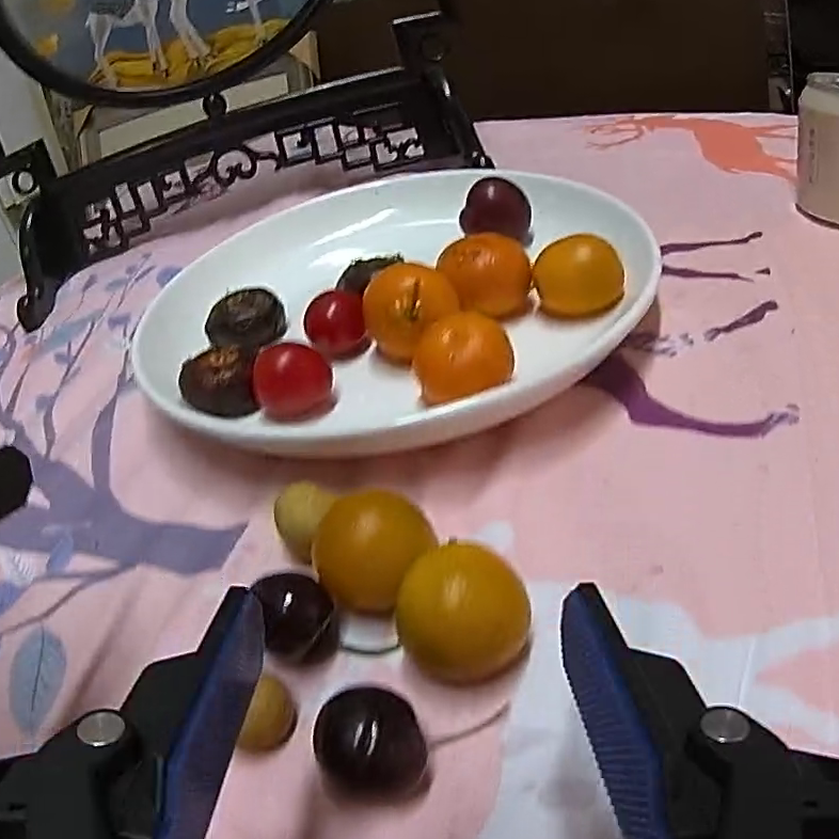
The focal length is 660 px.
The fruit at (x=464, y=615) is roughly 1.4 inches across.
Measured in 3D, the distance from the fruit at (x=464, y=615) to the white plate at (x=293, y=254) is 11.5 inches.
